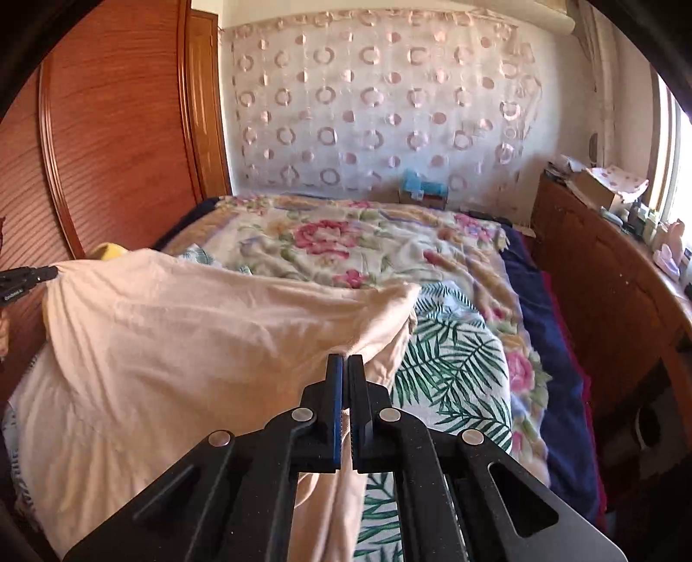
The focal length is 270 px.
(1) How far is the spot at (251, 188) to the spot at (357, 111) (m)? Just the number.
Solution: 1.056
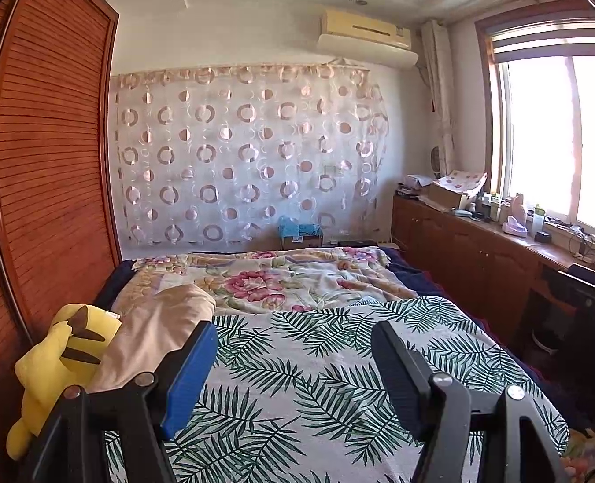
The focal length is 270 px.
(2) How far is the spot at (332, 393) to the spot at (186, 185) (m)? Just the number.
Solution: 1.918
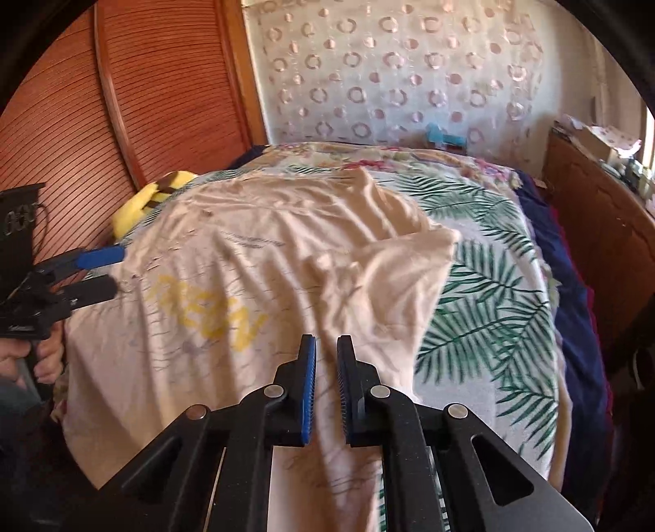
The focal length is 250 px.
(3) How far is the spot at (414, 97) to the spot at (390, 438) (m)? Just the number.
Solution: 2.039
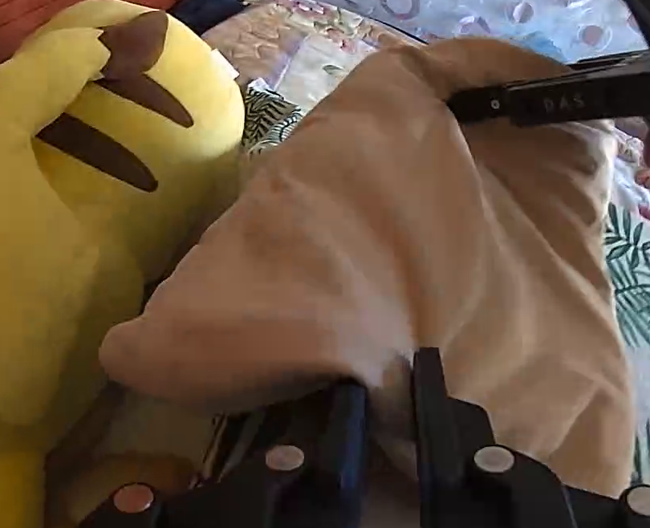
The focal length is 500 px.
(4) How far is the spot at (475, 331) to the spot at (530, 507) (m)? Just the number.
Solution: 0.098
